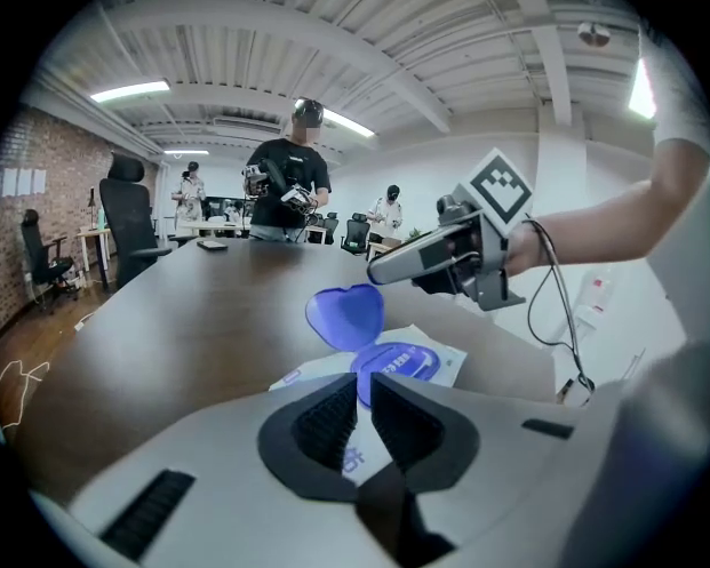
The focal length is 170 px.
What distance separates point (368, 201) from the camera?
11.924 ft

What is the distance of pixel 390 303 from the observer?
39.4cm

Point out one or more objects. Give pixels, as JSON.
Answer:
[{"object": "lid", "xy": [345, 314]}]

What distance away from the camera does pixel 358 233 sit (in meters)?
3.680

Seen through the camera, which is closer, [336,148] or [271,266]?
[271,266]

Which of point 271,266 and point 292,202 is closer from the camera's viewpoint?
point 271,266

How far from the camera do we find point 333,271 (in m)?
0.570

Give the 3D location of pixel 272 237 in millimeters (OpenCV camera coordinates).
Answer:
(-487, -278, 954)

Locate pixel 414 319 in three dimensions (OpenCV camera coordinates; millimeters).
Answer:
(121, 73, 337)

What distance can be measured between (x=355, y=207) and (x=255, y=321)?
427.7cm

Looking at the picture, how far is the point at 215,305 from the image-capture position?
9.40 inches

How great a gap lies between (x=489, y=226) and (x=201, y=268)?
0.569 m

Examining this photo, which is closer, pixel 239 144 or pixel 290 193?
pixel 290 193

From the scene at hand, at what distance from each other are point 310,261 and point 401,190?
9.708ft

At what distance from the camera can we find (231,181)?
4.169 m

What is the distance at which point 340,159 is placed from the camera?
168.67 inches

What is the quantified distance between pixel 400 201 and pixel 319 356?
329.7cm

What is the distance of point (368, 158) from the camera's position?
3464 millimetres
